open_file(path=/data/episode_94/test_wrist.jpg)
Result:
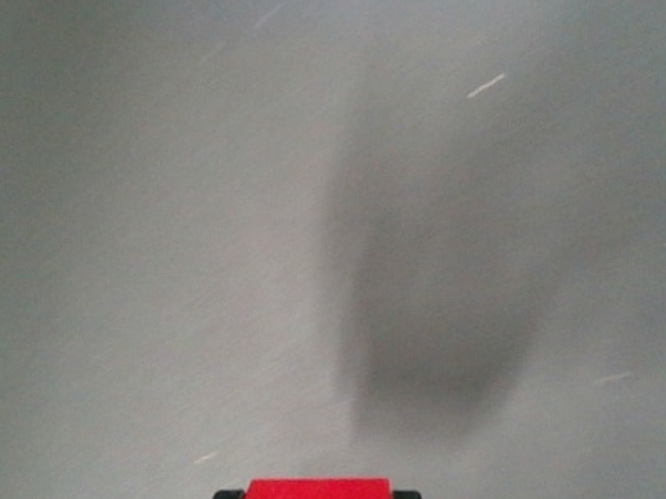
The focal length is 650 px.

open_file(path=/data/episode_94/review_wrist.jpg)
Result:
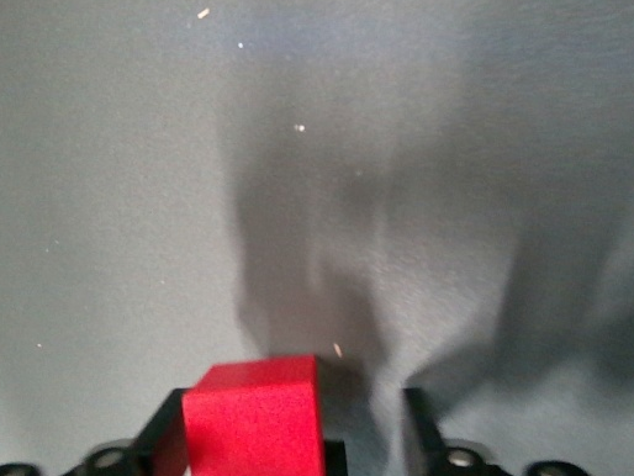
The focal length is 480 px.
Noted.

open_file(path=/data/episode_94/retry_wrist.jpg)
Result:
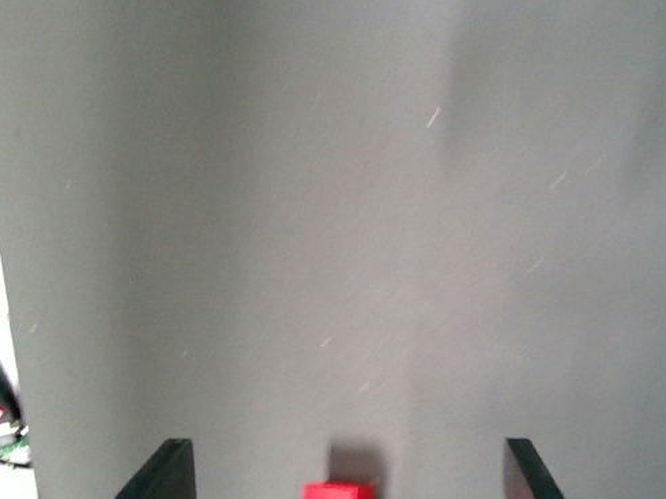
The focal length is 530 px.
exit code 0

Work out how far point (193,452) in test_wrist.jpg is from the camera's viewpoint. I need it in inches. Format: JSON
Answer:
{"result_in": 8.7}
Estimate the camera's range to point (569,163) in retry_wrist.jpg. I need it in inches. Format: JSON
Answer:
{"result_in": 10.1}
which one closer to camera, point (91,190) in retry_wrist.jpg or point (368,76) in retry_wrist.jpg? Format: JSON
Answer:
{"result": "point (368,76) in retry_wrist.jpg"}
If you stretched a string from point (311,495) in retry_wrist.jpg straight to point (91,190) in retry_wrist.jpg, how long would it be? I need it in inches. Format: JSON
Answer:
{"result_in": 9.7}
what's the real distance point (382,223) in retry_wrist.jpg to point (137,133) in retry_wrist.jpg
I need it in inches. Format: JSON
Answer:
{"result_in": 6.5}
